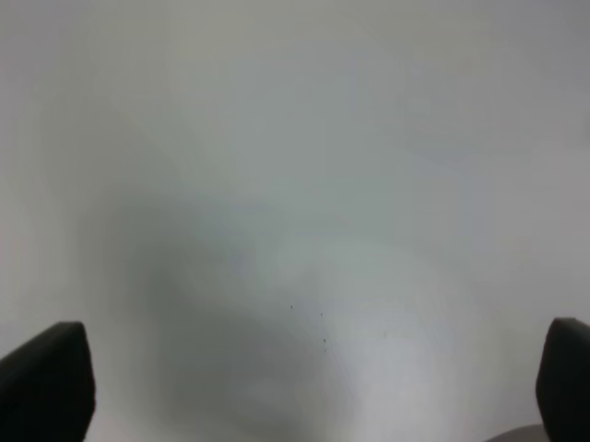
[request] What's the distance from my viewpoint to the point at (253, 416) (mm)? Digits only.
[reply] 309
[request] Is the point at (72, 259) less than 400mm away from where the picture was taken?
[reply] yes
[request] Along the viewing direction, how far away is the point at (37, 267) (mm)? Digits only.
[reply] 274
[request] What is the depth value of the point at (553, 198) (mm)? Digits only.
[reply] 250
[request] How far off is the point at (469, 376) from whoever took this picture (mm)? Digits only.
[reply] 304
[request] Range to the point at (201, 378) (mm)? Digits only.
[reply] 305
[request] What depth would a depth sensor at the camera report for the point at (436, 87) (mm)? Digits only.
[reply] 224
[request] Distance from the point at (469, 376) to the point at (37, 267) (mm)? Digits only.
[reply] 229
